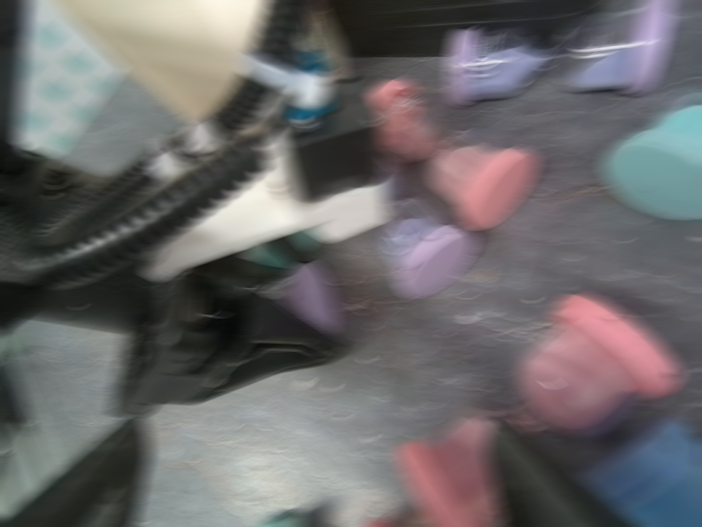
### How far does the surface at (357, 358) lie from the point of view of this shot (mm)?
Approximately 208mm.

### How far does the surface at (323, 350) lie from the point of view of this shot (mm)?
Approximately 182mm.

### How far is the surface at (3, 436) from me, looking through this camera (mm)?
Approximately 295mm.

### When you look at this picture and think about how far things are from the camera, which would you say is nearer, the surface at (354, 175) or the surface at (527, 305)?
The surface at (354, 175).

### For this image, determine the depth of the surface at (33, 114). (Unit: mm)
Approximately 523mm.

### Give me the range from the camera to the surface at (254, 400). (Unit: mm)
Approximately 222mm.

